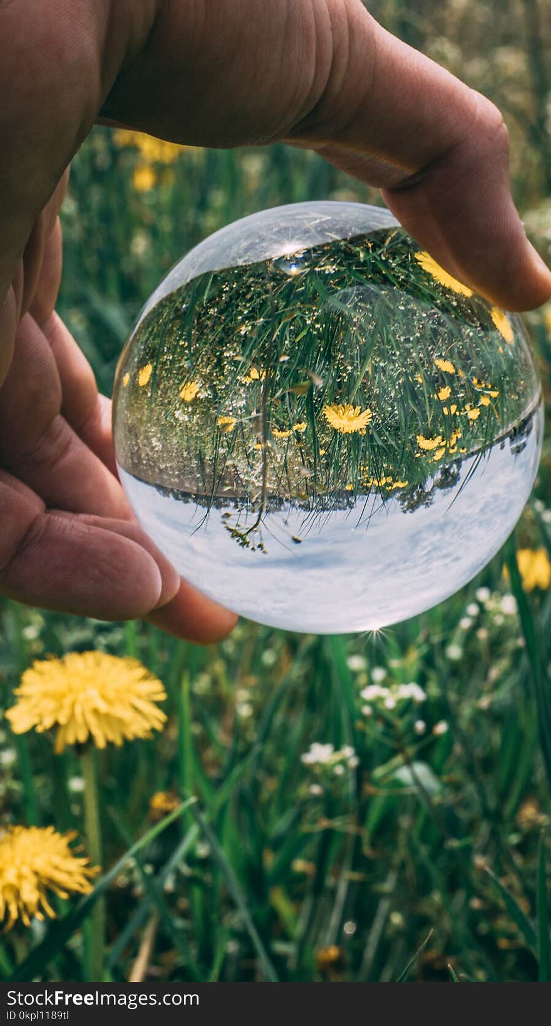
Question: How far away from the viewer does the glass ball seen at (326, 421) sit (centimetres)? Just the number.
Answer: 30.6

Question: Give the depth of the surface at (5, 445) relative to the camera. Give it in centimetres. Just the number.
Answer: 38.4

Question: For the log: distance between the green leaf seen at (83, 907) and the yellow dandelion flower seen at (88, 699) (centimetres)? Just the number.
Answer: 5.2

